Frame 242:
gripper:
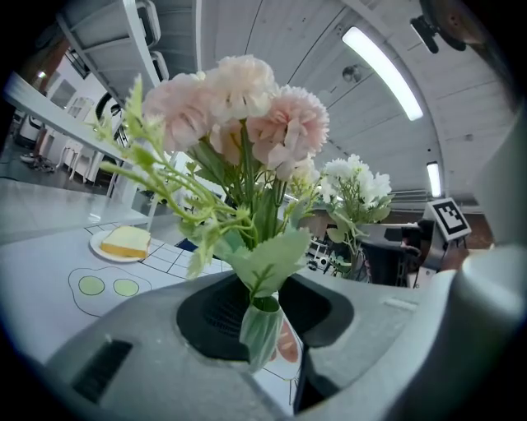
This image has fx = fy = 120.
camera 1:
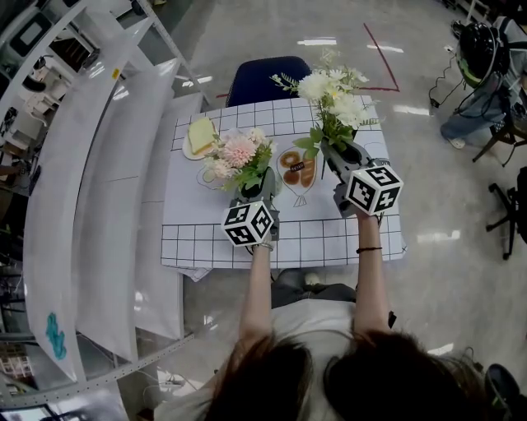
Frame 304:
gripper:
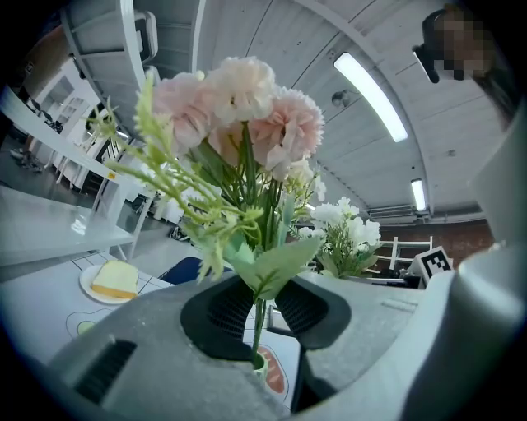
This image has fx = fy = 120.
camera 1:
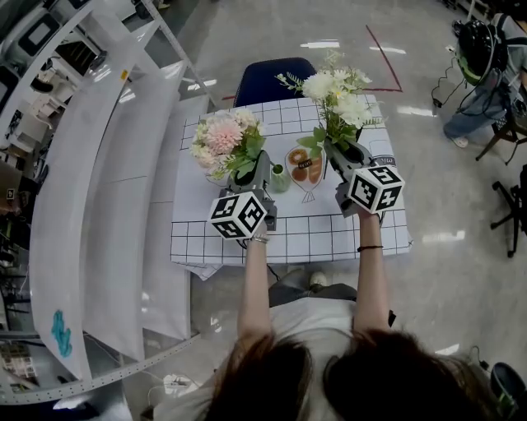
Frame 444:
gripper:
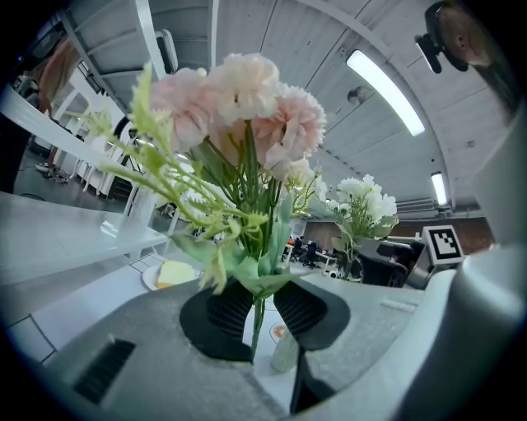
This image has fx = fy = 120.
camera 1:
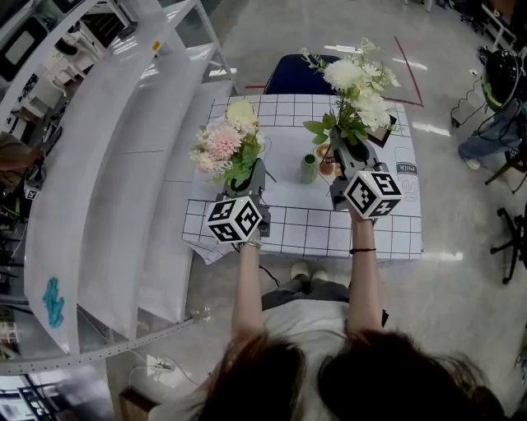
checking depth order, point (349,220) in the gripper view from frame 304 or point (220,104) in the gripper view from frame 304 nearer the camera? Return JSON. {"estimate": "point (220,104) in the gripper view from frame 304"}
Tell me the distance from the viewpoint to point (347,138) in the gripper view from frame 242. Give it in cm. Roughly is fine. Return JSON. {"estimate_cm": 194}
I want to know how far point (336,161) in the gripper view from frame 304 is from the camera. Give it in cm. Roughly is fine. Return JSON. {"estimate_cm": 226}
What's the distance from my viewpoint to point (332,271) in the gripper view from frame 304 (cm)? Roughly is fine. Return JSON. {"estimate_cm": 19}
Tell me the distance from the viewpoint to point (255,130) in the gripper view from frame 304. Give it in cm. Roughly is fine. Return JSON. {"estimate_cm": 8}
